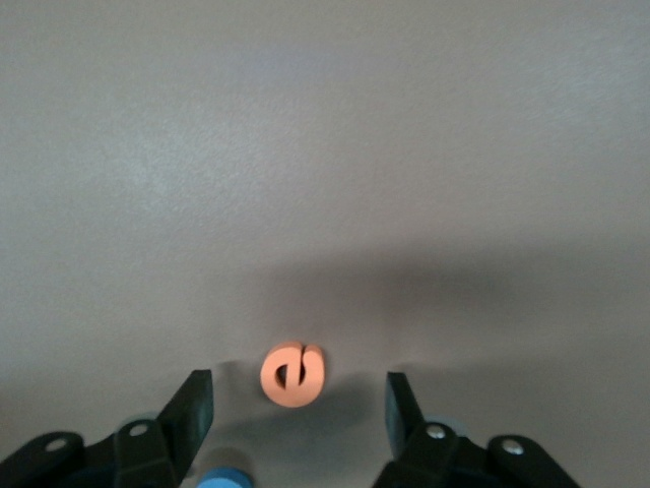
### To grasp the orange letter, what opening width is needed?
Around 1.1 inches, I'd say.

